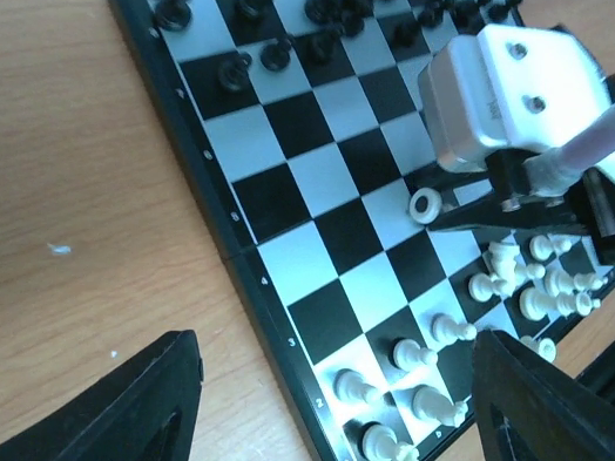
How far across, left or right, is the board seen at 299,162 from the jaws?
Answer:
19 mm left
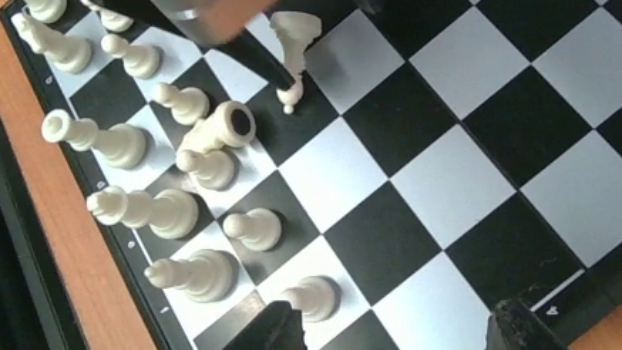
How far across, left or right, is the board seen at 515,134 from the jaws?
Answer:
41 mm right
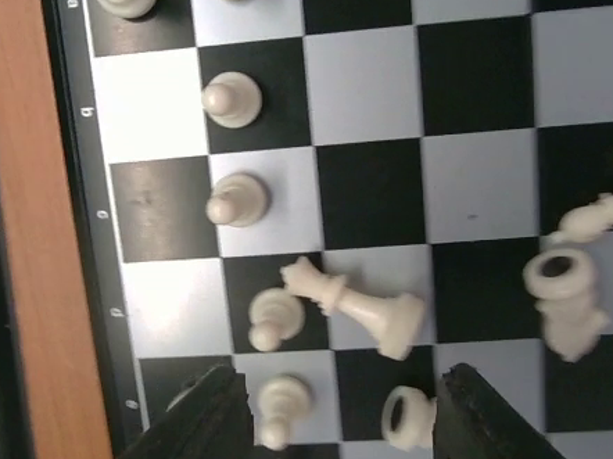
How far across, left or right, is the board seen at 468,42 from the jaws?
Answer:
35 mm right
